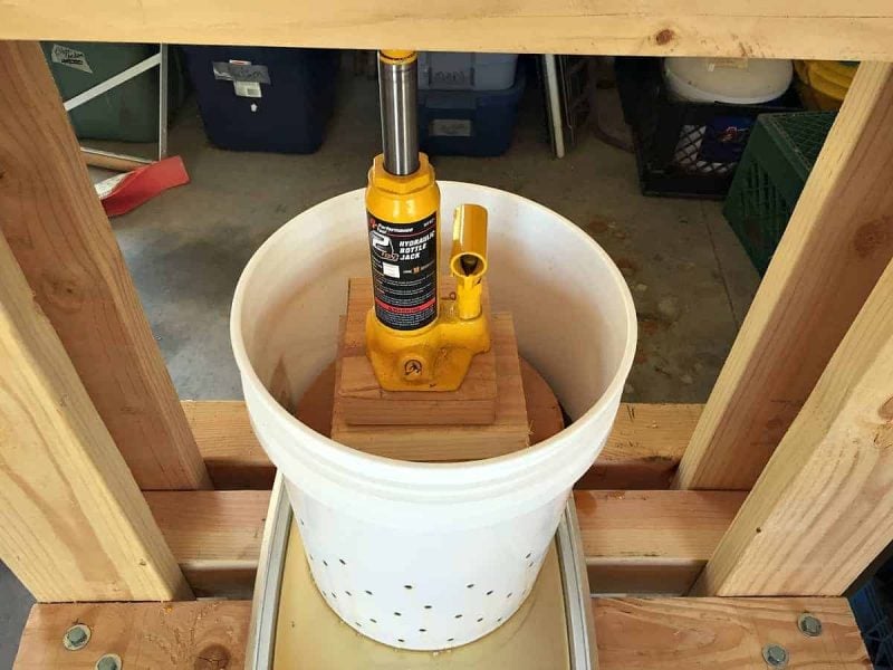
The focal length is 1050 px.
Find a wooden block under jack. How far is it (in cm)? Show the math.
Position in the image: (457, 433)
Endpoints: (332, 438), (521, 393)
Apparent size = sqrt((521 - 332)^2 + (438 - 393)^2) = 194 px
Actual size ≈ 18.3 cm
Distance from the camera = focal length * actual size / apparent size = 1050 * 18.3 / 194 = 99.0 cm
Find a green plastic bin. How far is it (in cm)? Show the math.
Position in the image: (774, 179)
Endpoints: (745, 248), (800, 112)
Apparent size = sqrt((800 - 745)^2 + (248 - 112)^2) = 147 px
Actual size ≈ 25.9 cm
Distance from the camera = focal length * actual size / apparent size = 1050 * 25.9 / 147 = 185.0 cm
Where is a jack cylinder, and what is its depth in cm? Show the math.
Position in the image: (399, 111)
Endpoints: (396, 50), (401, 175)
Apparent size = sqrt((401 - 396)^2 + (175 - 50)^2) = 125 px
Actual size ≈ 10.3 cm
Distance from the camera = focal length * actual size / apparent size = 1050 * 10.3 / 125 = 86.5 cm
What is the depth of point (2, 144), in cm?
88.5
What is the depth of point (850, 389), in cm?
87.9
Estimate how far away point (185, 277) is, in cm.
192.8
